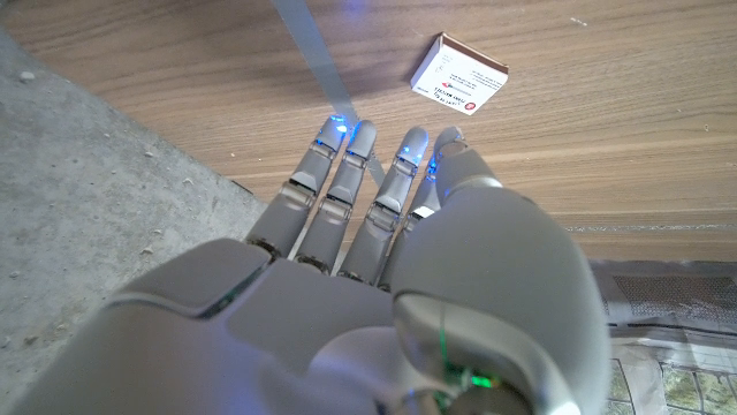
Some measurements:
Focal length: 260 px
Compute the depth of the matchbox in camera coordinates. approximately 17.3 cm
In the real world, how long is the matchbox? approximately 5.7 cm
